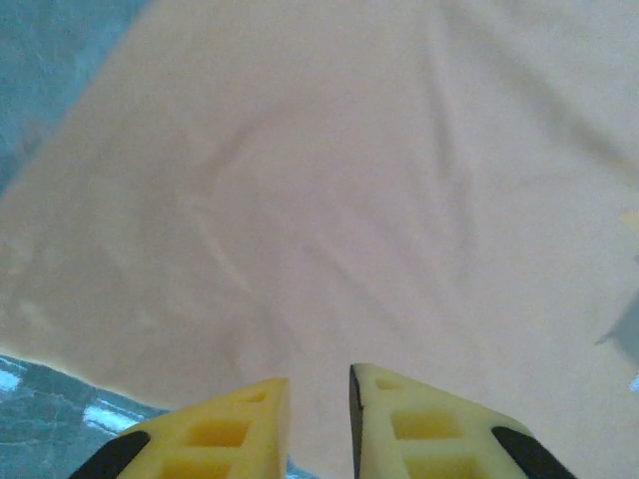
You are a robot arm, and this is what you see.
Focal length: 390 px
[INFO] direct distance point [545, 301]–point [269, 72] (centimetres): 19
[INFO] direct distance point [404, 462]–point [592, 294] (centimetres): 23
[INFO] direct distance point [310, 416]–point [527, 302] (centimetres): 13
